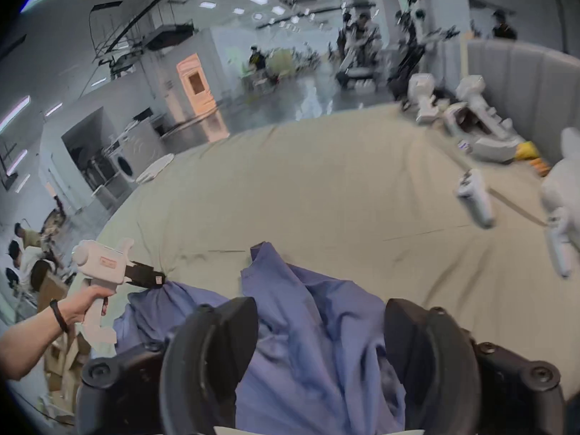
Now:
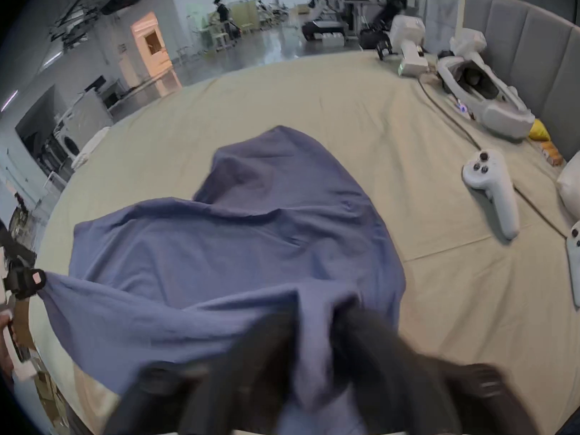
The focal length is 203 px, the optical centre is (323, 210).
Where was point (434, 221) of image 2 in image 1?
[432, 217]
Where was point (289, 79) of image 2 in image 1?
[335, 131]
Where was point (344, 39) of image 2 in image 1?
[375, 86]
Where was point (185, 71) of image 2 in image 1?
[229, 114]
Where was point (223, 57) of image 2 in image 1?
[264, 103]
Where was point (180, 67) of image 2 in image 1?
[224, 109]
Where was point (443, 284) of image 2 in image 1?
[438, 250]
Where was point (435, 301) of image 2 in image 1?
[432, 259]
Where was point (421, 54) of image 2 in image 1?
[434, 103]
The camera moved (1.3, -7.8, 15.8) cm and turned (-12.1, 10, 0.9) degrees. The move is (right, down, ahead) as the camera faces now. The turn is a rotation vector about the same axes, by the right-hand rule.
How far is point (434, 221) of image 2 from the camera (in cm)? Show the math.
Match in image 1: (432, 217)
Lens distortion: too large to triangulate
Depth by eye ≈ 21.1 cm
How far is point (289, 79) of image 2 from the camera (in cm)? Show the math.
Match in image 1: (335, 131)
Lens distortion: too large to triangulate
Depth by eye ≈ 46.9 cm
